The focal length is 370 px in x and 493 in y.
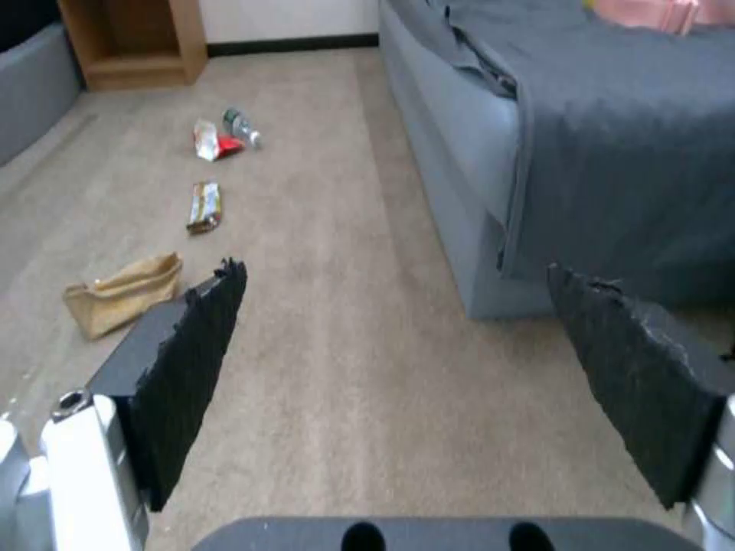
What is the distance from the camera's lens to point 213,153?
1.081 m

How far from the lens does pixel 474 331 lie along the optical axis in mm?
646

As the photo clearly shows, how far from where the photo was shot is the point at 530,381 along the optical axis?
577 mm

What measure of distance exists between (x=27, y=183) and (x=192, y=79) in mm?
696

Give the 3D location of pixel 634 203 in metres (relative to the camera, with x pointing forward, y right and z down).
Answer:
(0.479, 0.345, -0.071)

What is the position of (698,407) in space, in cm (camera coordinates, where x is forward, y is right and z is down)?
(7.1, 6.3, 1.9)

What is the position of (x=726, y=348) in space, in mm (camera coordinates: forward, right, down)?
(590, 572, 87)

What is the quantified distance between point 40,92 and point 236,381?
1.229 meters

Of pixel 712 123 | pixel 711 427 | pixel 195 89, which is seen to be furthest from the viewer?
pixel 195 89

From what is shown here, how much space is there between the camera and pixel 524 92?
44.4 cm

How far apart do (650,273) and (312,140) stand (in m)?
0.906

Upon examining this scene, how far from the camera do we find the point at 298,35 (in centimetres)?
177.0

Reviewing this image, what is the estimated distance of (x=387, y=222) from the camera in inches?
34.05

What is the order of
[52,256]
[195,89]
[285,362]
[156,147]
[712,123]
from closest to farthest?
[712,123] < [285,362] < [52,256] < [156,147] < [195,89]

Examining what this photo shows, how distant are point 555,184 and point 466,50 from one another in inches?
8.84

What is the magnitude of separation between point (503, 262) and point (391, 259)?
306mm

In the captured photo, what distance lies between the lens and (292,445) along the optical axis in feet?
1.700

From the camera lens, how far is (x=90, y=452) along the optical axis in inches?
2.53

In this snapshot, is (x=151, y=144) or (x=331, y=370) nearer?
(x=331, y=370)

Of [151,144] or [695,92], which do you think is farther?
[151,144]

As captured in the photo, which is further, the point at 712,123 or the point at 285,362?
the point at 285,362

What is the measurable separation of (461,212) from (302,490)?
42.0 cm

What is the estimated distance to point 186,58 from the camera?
1.486 metres
